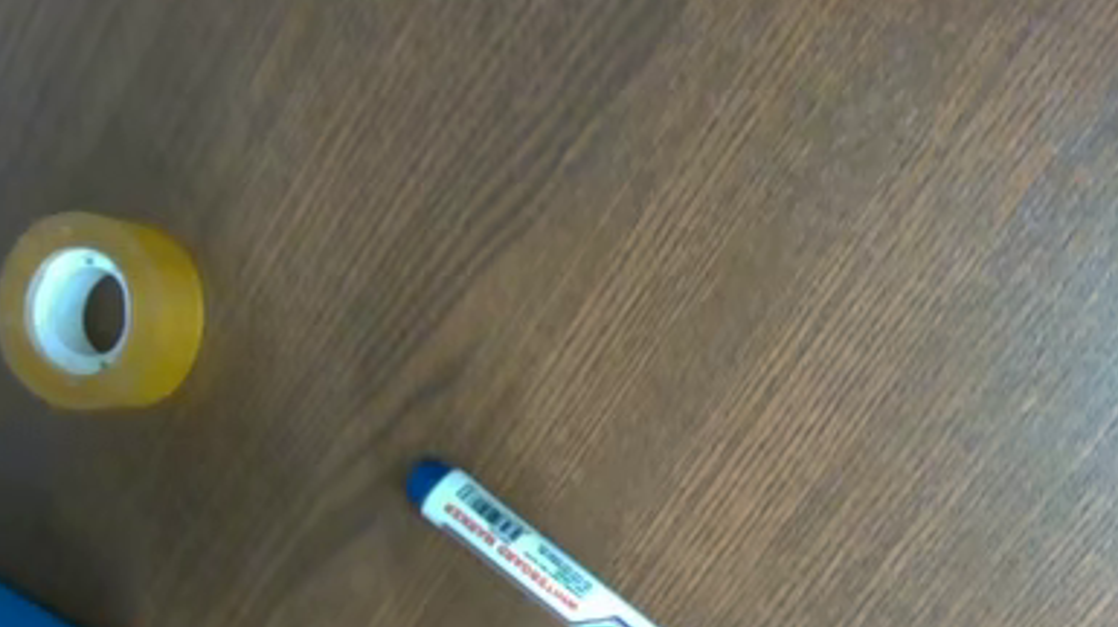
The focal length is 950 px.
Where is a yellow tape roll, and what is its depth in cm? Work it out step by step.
Pixel: (79, 248)
Endpoints: (98, 216), (98, 407)
Span in pixels = 407 - 216 = 191 px
Physical span ≈ 5.4 cm
Distance from the camera = focal length · physical span / span in pixels = 950 · 5.4 / 191 = 26.9 cm
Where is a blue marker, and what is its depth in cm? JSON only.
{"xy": [460, 506], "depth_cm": 25.3}
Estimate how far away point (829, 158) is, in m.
0.244
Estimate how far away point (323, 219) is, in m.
0.271
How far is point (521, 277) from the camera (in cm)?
26.1
